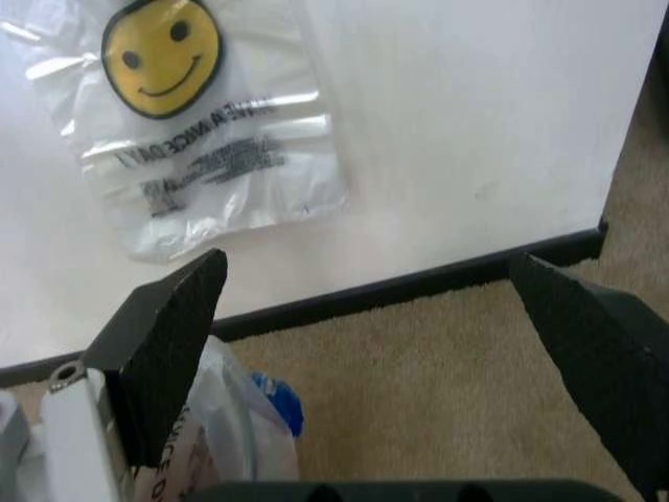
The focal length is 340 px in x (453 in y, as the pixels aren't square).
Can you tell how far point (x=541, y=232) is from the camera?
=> 51.4cm
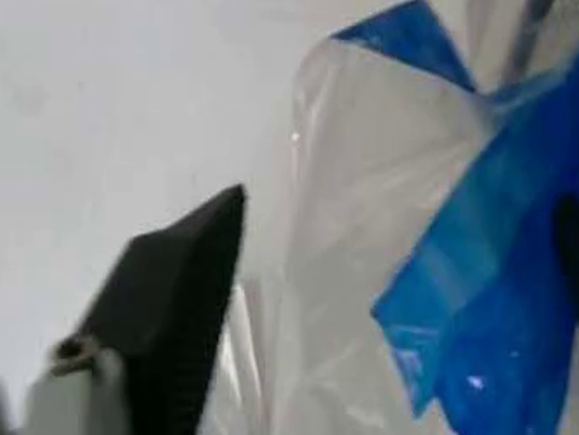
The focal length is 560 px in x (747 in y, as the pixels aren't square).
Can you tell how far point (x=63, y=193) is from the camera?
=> 48.4cm
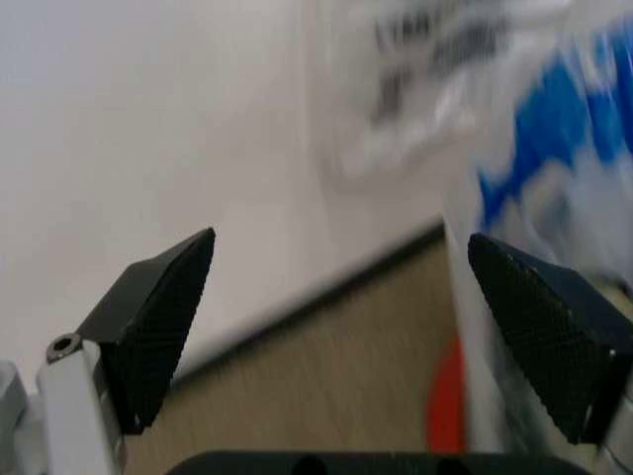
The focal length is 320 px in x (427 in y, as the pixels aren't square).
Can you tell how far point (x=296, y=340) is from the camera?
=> 52.8cm
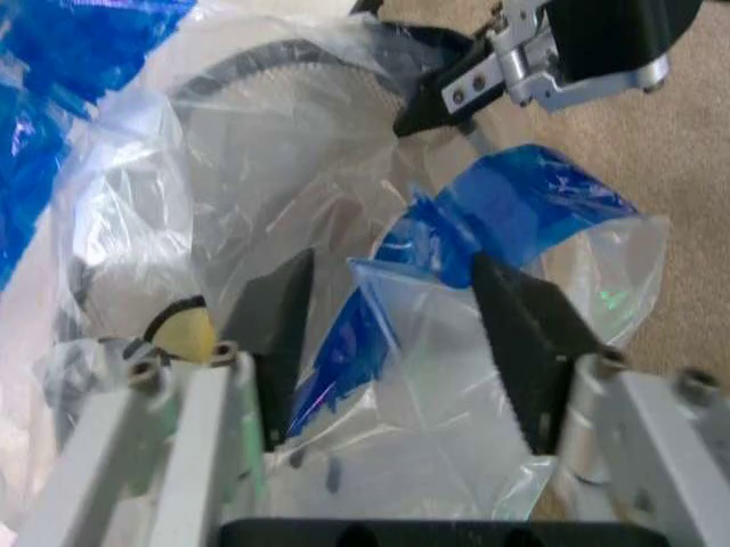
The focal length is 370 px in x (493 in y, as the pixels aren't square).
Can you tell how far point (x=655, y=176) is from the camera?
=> 50.6cm
